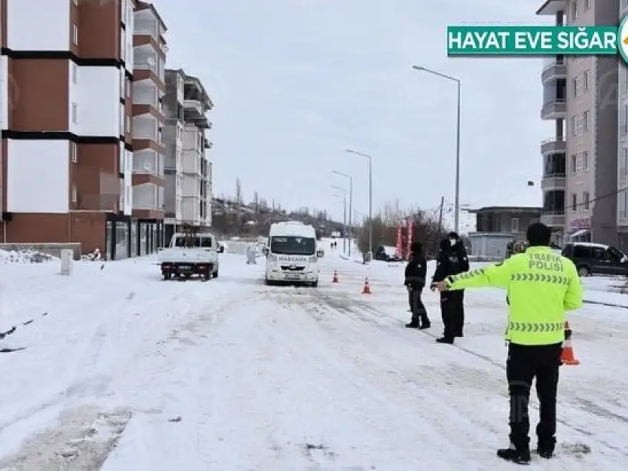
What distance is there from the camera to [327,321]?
688 inches

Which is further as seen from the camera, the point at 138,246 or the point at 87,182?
the point at 138,246

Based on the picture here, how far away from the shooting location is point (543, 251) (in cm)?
678

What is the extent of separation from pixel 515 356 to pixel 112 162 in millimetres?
48273

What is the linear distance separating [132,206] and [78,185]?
959 cm

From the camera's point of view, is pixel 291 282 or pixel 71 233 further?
pixel 71 233

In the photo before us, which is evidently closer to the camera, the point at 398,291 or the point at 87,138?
the point at 398,291

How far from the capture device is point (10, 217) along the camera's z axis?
1909 inches

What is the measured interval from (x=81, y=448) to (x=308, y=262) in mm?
24231

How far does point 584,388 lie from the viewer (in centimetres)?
981

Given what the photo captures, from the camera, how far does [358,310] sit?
20486 millimetres

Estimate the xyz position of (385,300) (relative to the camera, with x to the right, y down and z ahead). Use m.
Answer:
(2.20, 1.99, 24.55)

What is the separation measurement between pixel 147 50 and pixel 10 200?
65.4 ft

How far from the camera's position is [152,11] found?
63456 mm

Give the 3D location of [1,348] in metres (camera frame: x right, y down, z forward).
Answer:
(-4.79, 1.74, 12.02)

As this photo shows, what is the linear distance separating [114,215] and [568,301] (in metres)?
48.5

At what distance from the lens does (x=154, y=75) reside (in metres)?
62.6

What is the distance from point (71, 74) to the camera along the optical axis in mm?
49289

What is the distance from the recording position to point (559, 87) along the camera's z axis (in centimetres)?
6332

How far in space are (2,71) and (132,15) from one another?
14.5 m

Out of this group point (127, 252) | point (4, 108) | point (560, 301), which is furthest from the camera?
point (127, 252)

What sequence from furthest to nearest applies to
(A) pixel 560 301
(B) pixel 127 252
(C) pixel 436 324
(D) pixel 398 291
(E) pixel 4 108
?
(B) pixel 127 252 > (E) pixel 4 108 > (D) pixel 398 291 > (C) pixel 436 324 > (A) pixel 560 301

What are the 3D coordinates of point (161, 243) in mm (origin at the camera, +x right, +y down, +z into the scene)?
(-14322, 711, 74284)
